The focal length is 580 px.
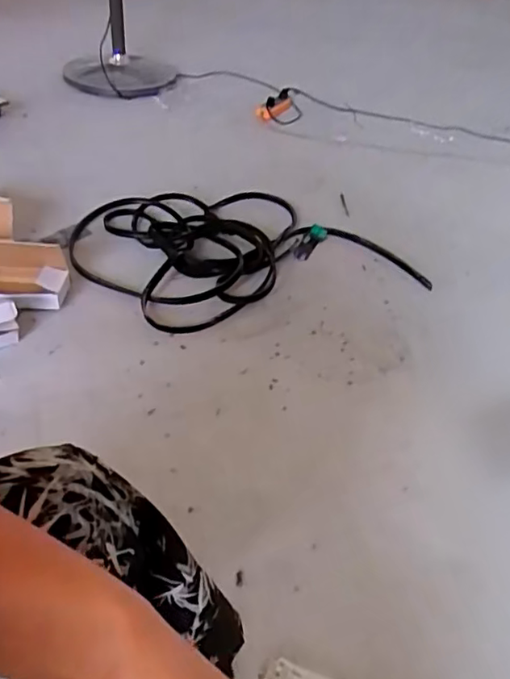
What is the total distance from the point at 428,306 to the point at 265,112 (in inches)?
44.00

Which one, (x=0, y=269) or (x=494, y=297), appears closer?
(x=0, y=269)

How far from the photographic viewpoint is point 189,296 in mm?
1286

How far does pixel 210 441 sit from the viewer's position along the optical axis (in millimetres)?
1005

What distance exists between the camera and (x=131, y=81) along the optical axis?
2238mm

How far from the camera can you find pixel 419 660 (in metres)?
0.786

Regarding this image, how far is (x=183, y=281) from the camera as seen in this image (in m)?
1.324

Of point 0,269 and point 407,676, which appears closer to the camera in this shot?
point 407,676

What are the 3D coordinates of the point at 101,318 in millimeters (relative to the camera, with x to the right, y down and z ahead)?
(-315, -42, 1184)

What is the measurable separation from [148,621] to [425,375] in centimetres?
102.9

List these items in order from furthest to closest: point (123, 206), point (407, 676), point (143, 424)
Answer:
point (123, 206) → point (143, 424) → point (407, 676)

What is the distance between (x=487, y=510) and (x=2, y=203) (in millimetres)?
1192

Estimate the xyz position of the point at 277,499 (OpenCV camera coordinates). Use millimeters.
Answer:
(35, 257, 940)

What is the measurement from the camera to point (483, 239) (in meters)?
1.592

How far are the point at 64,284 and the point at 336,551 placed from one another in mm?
800

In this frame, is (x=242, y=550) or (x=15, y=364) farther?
(x=15, y=364)

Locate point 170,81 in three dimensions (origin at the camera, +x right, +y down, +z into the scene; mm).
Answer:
(-322, -984, 2188)

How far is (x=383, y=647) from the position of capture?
2.612 feet

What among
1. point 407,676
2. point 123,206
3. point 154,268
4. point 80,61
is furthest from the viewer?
point 80,61

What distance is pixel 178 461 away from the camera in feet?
3.176

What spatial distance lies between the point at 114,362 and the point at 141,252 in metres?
0.386

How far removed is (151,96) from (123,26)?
0.451m

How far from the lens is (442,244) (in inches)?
62.09
